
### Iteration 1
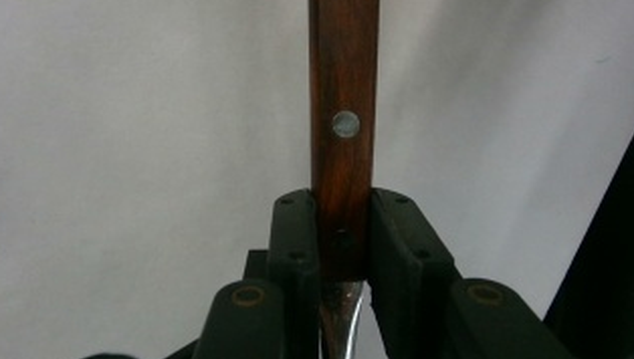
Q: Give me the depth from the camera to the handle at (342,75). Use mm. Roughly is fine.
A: It's roughly 80mm from the lens.
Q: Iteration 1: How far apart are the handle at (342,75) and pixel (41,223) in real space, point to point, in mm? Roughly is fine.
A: Straight line: 93mm.

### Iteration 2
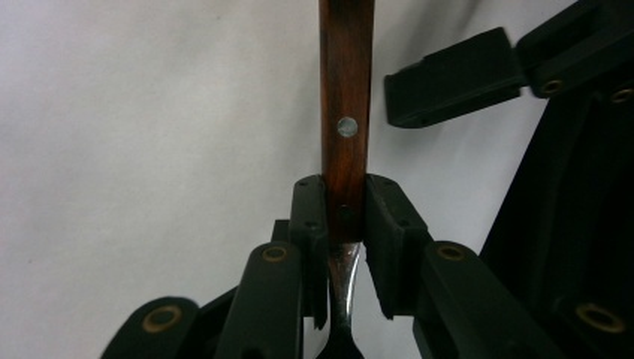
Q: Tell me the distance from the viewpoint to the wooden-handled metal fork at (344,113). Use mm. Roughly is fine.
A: The wooden-handled metal fork at (344,113) sits about 81mm away.
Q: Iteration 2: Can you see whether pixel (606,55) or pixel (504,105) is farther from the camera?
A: I'd go with pixel (504,105).
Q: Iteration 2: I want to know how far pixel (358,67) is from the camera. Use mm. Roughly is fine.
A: It's 78mm away.
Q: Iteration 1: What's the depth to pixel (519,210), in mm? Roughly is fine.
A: Roughly 146mm.
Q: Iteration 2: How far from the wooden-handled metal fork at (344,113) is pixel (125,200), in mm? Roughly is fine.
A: Roughly 86mm in a straight line.
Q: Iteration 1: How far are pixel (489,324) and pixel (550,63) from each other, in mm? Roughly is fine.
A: Around 122mm.
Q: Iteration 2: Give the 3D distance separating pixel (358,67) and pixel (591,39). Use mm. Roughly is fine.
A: Just about 65mm.
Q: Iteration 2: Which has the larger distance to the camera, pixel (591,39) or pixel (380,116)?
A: Pixel (380,116) sits farther back.
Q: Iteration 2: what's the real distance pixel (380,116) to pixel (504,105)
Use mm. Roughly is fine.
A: The distance is about 61mm.
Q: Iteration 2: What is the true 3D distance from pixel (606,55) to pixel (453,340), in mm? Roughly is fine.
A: Just about 89mm.
